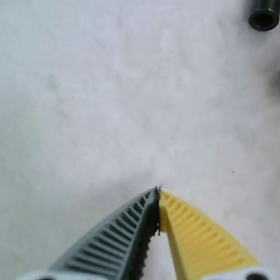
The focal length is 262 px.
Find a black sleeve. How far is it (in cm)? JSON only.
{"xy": [263, 13], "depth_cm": 16.2}
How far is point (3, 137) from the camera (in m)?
0.158
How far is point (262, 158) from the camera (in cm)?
14.9
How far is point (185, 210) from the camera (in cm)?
11.4
